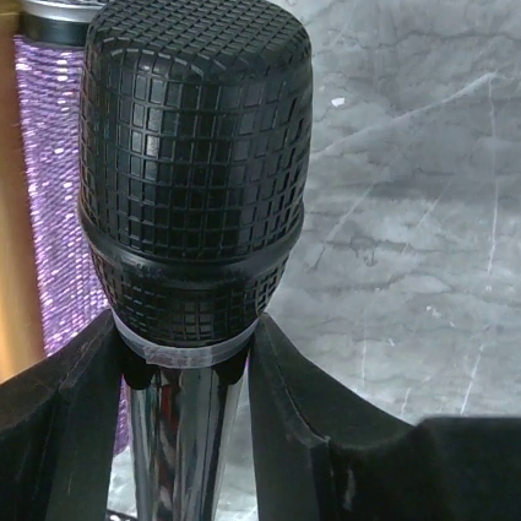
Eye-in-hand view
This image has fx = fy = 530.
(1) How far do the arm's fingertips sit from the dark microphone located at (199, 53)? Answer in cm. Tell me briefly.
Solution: The fingertips are 8.3cm from the dark microphone located at (199, 53).
